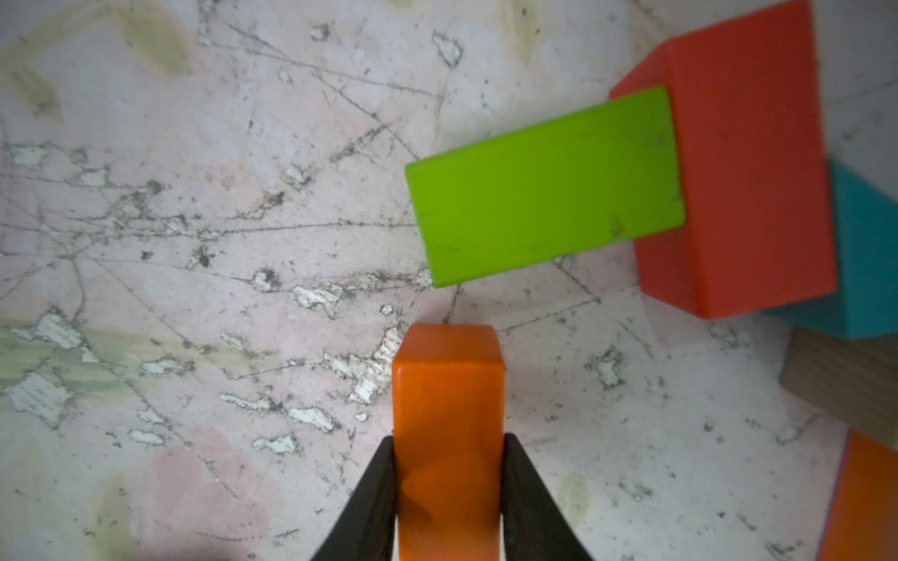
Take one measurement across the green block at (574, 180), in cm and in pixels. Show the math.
Actual span ≈ 6.0 cm
Edges: (417, 220), (678, 154)
Span in the image = √((678 − 417)² + (220 − 154)²) = 269 px
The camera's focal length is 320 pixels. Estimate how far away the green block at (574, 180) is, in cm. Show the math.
Depth = focal length × actual span / span in the image = 320 × 6.0 / 269 = 7.1 cm
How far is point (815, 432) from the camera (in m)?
0.106
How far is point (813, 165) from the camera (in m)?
0.067
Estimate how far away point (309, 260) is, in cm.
11.1
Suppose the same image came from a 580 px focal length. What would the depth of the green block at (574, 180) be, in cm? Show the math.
Depth = focal length × actual span / span in the image = 580 × 6.0 / 269 = 12.9 cm
